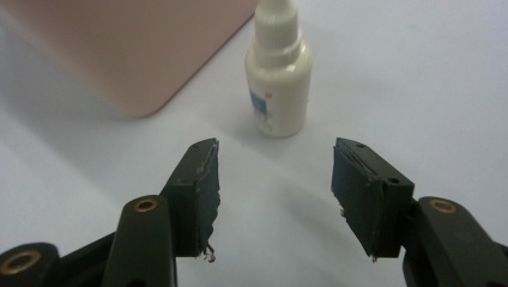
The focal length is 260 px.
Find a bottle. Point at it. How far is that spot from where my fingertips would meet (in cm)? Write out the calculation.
Where the fingertips would meet: at (274, 158), depth ≈ 11.2 cm
Bottle: at (278, 77), depth ≈ 11.0 cm
Ahead = object depth - fingertip depth = 11.0 - 11.2 = -0.2 cm
Right of the fingertips ≈ 0.2 cm
Down from the fingertips ≈ -3.5 cm
Straight-line distance = √(ahead² + right² + down²) = √((-0.2)² + 0.2² + (-3.5)²) = 3.5 cm
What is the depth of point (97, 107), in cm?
18.3
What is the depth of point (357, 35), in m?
0.184
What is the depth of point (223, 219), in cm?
13.8
